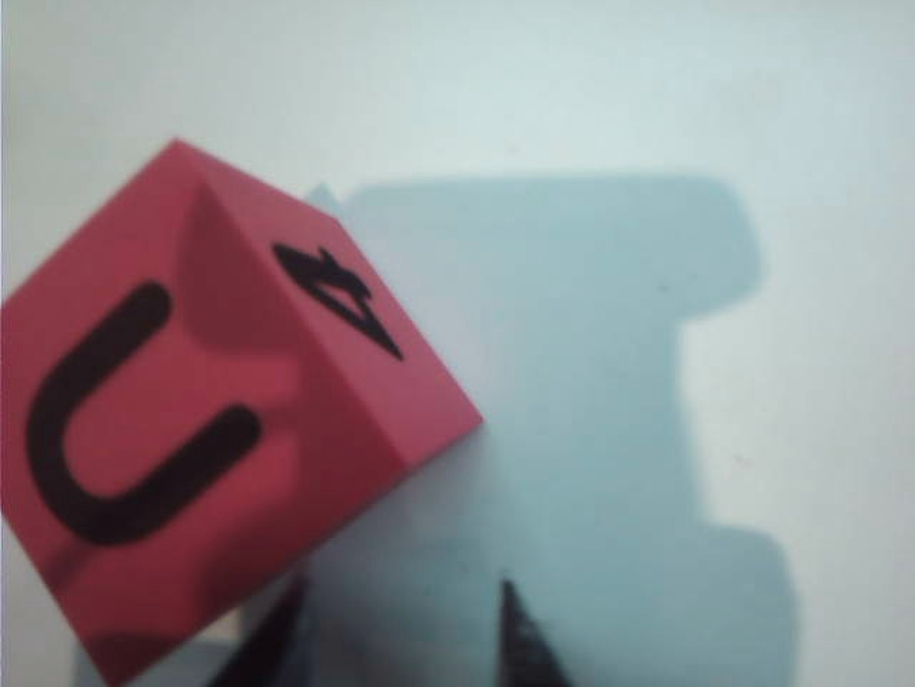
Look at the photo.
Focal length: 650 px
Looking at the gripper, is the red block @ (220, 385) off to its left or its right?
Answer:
left
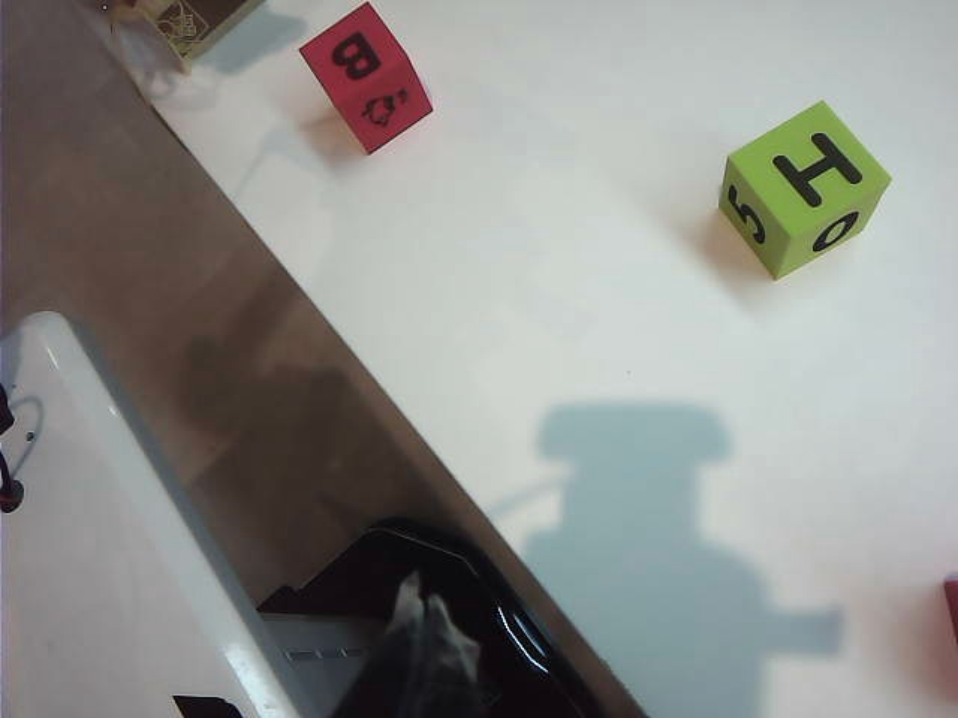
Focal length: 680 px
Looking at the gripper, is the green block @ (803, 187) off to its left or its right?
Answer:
right
